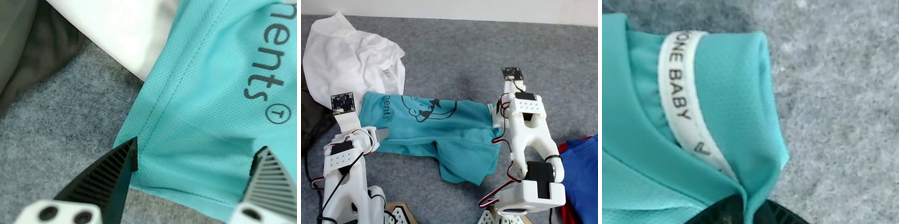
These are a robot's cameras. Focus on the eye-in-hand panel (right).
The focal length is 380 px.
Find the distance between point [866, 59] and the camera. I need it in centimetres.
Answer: 12.6 cm
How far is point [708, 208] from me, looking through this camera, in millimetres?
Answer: 114 mm
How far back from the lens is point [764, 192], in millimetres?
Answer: 122 mm
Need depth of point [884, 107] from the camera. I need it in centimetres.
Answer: 12.9 cm
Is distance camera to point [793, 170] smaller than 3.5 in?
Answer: No
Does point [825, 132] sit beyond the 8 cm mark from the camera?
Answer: Yes
